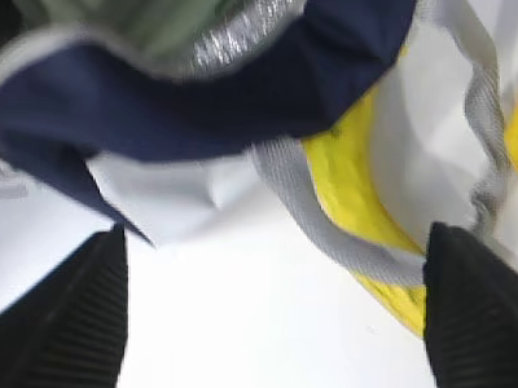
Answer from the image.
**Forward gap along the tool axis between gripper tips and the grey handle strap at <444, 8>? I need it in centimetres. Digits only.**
20.6

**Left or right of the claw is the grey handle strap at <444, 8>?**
right

